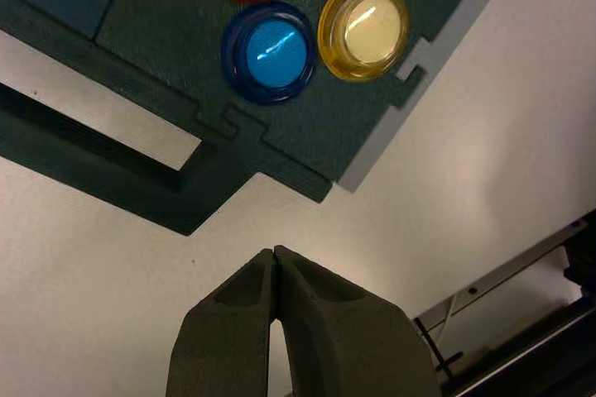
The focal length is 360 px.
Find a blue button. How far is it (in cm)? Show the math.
Location: (276, 50)
Edge pixels: (276, 21), (276, 87)
Size in the image = 87 - 21 = 66 px
Physical size ~ 2.0 cm
Depth = focal length * physical size / size in the image = 360 * 2.0 / 66 = 10.9 cm
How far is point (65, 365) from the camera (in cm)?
26.2
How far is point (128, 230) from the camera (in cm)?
22.9
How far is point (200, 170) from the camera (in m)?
0.13
